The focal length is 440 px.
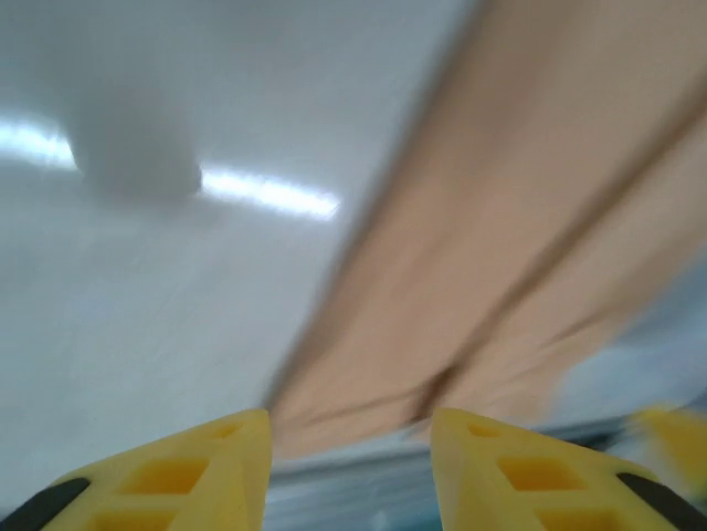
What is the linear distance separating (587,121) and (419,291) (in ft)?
0.263

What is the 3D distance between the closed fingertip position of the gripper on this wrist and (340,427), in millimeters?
141

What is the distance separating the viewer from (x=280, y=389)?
0.589 feet

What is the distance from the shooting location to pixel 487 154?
0.131 metres

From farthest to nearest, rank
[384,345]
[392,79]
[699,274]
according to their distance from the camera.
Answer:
[699,274]
[384,345]
[392,79]

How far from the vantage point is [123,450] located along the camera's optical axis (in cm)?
16.8

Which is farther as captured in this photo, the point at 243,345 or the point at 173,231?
the point at 243,345

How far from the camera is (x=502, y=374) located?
0.255 m

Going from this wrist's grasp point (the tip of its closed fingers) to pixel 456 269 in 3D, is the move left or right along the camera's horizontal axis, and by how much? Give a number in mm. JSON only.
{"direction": "right", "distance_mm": 41}

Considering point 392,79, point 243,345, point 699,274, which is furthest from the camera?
point 699,274

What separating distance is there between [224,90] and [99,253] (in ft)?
0.169

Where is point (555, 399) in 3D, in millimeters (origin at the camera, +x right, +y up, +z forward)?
(160, -102, 332)

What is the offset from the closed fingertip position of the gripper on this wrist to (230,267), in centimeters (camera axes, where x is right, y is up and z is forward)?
(-3.4, 3.5, 3.2)

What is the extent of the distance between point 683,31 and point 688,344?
34.2cm

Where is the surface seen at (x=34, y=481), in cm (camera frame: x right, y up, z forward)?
(-11.7, -8.1, 16.1)

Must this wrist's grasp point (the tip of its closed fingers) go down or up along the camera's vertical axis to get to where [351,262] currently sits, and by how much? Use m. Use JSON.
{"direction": "up", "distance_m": 0.037}

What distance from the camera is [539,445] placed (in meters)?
0.071

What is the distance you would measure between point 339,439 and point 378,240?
14.2 cm

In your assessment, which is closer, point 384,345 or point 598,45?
point 598,45

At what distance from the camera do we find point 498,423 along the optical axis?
8.1cm

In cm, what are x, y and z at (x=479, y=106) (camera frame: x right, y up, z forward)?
(3.6, 4.4, 11.8)

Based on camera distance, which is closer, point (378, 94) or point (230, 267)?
point (378, 94)

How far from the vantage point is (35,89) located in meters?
0.079

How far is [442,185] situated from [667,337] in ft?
1.016

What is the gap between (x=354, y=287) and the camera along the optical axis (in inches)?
5.96

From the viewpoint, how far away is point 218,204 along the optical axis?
0.109m

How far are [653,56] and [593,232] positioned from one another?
0.247ft
